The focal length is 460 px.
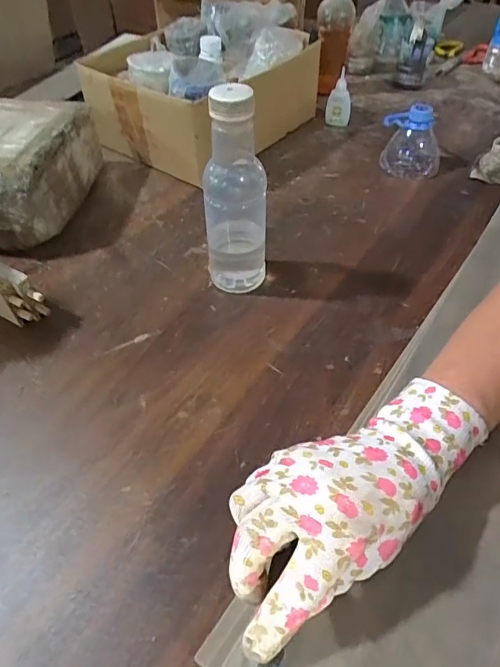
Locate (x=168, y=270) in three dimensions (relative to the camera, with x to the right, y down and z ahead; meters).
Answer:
(-0.097, -0.076, 0.555)

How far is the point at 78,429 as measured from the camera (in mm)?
418

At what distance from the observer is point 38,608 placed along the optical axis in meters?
0.32

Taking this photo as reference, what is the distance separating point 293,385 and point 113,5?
2.17 metres

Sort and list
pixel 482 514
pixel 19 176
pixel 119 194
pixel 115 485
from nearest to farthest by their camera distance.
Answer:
pixel 482 514
pixel 115 485
pixel 19 176
pixel 119 194

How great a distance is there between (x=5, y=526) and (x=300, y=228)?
457mm

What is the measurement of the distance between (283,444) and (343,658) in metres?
0.18

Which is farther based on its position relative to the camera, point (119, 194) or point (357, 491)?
point (119, 194)

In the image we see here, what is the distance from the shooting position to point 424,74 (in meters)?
0.88

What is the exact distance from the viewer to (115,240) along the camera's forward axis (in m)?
0.59

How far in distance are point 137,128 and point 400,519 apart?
621mm

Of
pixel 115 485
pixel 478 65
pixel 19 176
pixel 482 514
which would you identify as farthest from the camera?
pixel 478 65

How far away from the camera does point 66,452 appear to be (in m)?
0.40

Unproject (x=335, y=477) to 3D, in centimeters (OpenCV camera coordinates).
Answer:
(4.4, 7.4, 23.8)

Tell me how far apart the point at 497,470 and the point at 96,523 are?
11.68 inches

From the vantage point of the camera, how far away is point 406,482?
0.24 m

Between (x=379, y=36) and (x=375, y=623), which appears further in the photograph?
(x=379, y=36)

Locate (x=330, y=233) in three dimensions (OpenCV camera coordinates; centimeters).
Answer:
(10.5, -13.0, 60.1)

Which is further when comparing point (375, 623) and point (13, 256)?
point (13, 256)

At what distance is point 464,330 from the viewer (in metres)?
0.32

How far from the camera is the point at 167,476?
390mm

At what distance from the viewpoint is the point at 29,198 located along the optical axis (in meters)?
0.53

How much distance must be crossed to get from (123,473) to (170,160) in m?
0.46
